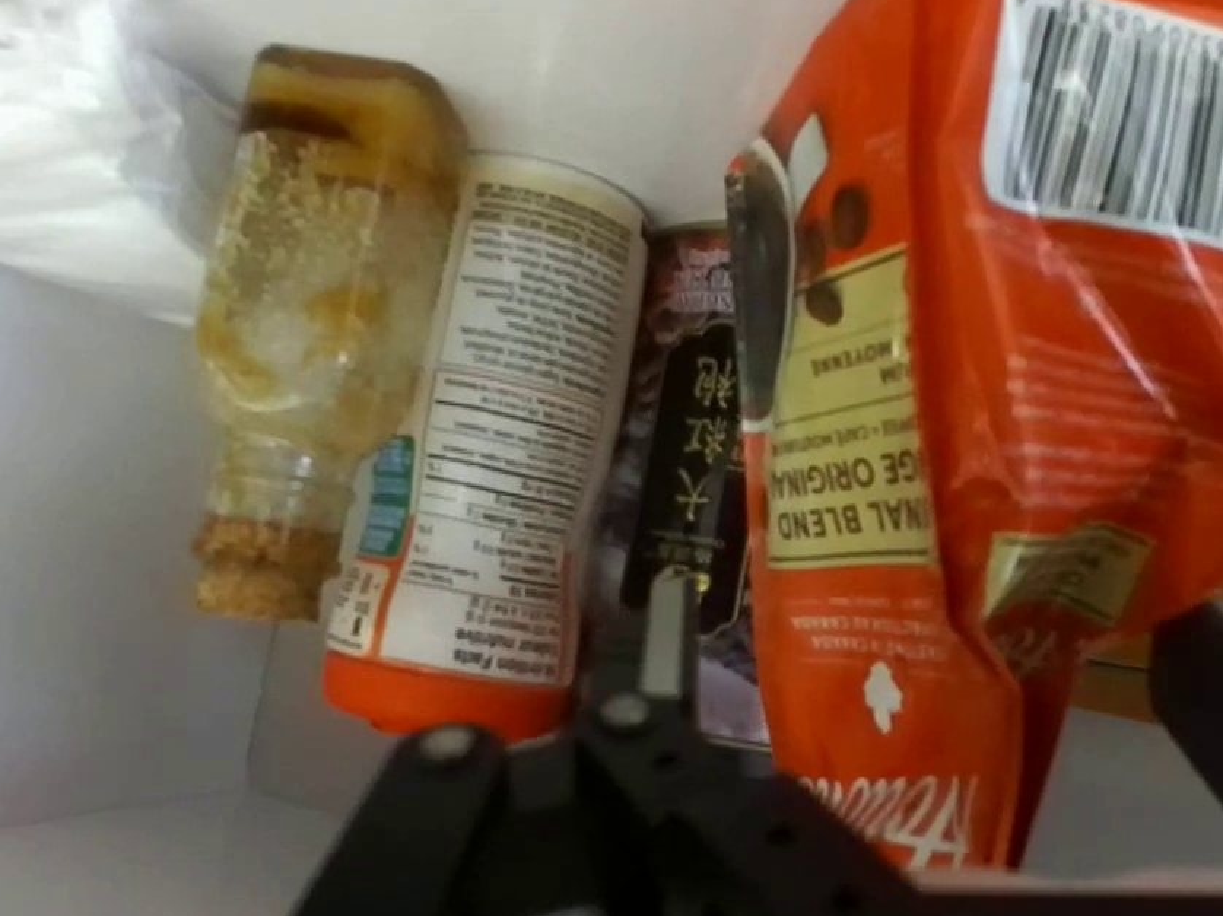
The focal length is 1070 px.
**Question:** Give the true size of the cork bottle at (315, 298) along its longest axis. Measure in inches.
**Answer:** Roughly 4.7 inches.

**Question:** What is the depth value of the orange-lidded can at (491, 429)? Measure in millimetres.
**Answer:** Roughly 257 millimetres.

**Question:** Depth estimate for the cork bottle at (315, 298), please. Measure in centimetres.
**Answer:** Roughly 22.3 centimetres.

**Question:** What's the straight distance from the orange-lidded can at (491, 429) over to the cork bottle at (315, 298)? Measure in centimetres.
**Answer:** Roughly 5.1 centimetres.

